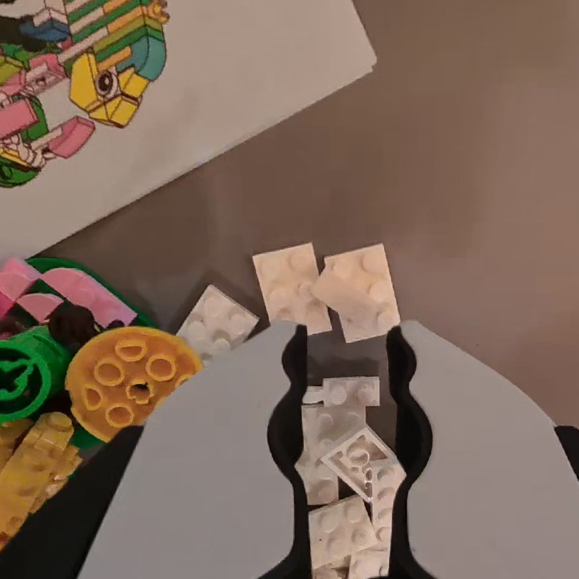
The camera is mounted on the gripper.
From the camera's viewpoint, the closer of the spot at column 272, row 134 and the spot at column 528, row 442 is the spot at column 528, row 442.
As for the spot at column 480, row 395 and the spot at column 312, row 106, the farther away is the spot at column 312, row 106.
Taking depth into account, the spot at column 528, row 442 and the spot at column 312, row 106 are 9.9 cm apart.
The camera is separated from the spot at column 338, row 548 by 16.1 cm.
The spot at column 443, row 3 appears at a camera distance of 14.2 cm.
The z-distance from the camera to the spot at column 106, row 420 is 14.0 cm.
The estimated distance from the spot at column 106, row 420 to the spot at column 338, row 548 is 7.7 cm.
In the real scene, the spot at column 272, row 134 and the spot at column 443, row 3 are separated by 5.0 cm, point to point.
